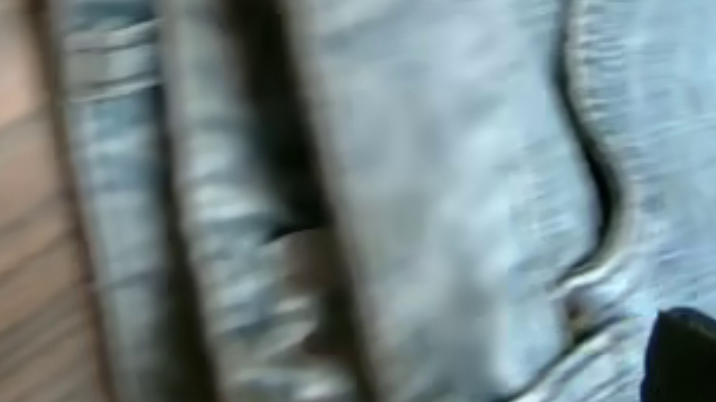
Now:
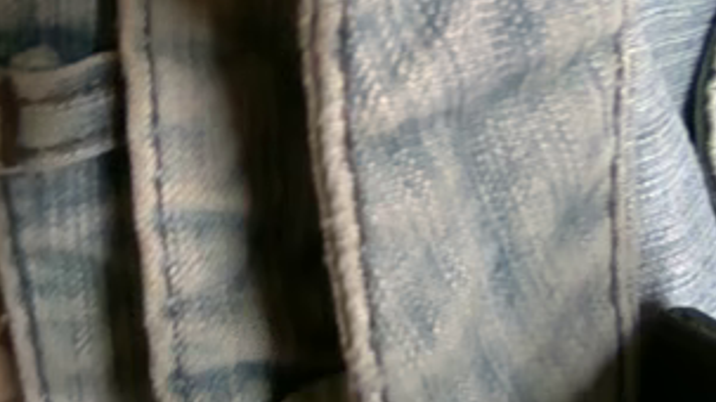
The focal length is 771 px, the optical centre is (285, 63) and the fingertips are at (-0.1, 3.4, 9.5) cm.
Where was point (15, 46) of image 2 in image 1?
[94, 17]
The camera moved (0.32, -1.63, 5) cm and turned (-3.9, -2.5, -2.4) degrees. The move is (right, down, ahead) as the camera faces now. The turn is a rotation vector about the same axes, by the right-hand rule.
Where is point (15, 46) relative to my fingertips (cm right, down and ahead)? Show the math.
In image 1: (94, 17)
Lens distortion: small
Corrected for the turn = (94, 17) rotated by (3.9, 2.5, 2.4) degrees = (131, -43)
Shift in x = 131 − 15 = 116 px
Pixels from centre = 131 − 285 = -154 px
Depth = (focal length × move right − pixels from centre × move ahead) ÷ shift = (771 × 0.32 − (-154) × 5) ÷ 116 = (246.72 − (-770)) ÷ 116 = 1016.72 ÷ 116 = 8.8 cm
Right of the camera = (x − centre x) × depth ÷ focal length = (15 − 285) × 8.8 ÷ 771 = -3.1 cm
Down from the camera = (y − centre y) × depth ÷ focal length = (46 − 63) × 8.8 ÷ 771 = -0.2 cm
From the fingertips = (right, down, depth) − fingertips = (-3.1, -0.2, 8.8) − (-0.1, 3.4, 9.5) = (-3.0, -3.6, -0.7) cm
Would the fingertips close on that exact spot? no
